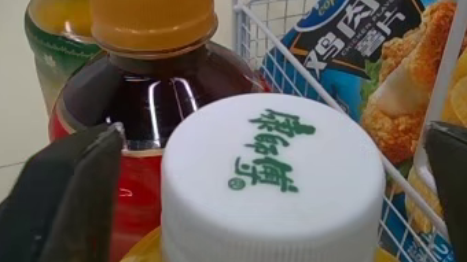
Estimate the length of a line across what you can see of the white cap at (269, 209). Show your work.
Real span: about 2.8 cm
Edge pixels: (162, 196), (377, 223)
Span in pixels = sqrt((377 - 162)^2 + (223 - 196)^2) = 217 px
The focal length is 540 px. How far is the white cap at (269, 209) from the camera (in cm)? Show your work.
Distance = focal length * real span / span in pixels = 540 * 2.8 / 217 = 7.0 cm
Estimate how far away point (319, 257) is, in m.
0.064
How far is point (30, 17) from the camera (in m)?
0.189
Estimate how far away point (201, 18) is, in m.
0.127
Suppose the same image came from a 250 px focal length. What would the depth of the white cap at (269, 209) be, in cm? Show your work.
Distance = focal length * real span / span in pixels = 250 * 2.8 / 217 = 3.2 cm
